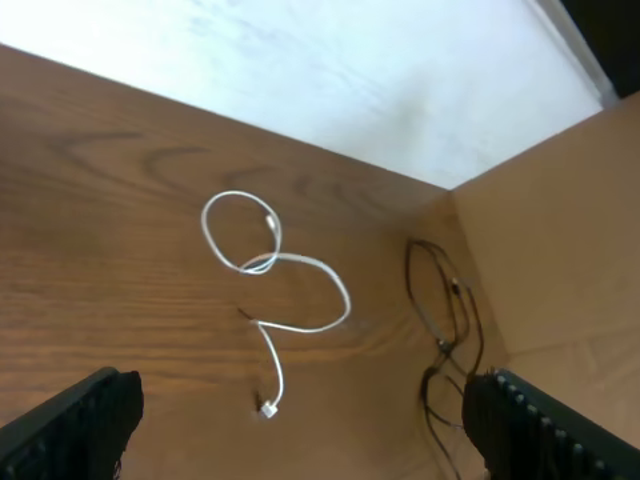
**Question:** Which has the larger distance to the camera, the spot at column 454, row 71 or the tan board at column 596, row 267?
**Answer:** the tan board at column 596, row 267

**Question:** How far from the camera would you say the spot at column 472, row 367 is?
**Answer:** 830mm

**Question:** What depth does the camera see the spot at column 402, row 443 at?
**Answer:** 602mm

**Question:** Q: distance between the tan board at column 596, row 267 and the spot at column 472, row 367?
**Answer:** 320mm

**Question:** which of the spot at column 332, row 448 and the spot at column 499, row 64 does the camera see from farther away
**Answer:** the spot at column 499, row 64

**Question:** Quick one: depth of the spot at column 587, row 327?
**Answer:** 873mm

